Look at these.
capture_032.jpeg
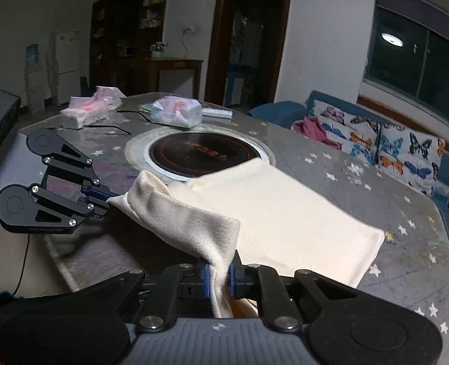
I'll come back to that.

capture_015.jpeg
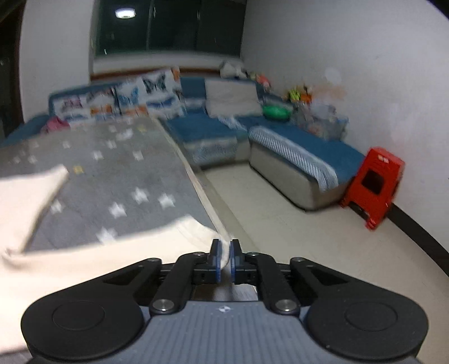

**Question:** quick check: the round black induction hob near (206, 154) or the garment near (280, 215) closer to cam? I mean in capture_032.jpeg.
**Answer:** the garment

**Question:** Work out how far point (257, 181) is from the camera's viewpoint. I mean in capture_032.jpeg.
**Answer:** about 393 mm

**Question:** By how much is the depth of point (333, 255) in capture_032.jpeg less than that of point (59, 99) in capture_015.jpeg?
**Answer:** 1003 mm

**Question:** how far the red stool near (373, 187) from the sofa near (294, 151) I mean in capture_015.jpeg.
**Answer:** about 639 mm

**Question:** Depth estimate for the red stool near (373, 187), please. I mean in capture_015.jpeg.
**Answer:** about 1194 mm

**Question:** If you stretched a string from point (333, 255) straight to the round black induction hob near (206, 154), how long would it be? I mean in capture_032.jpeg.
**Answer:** about 319 mm

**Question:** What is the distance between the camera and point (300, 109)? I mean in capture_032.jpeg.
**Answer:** about 1718 mm

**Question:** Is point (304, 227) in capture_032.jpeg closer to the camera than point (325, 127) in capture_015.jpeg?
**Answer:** yes

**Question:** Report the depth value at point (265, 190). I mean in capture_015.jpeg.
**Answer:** about 1527 mm

